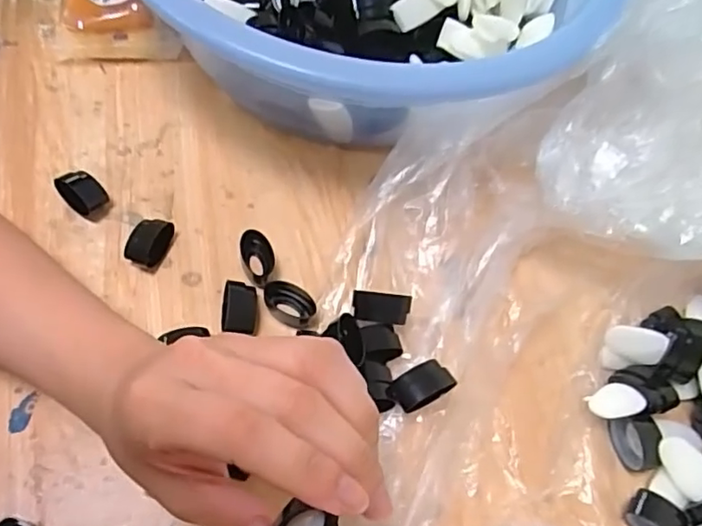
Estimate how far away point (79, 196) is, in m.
0.367
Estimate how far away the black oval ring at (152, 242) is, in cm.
36.8
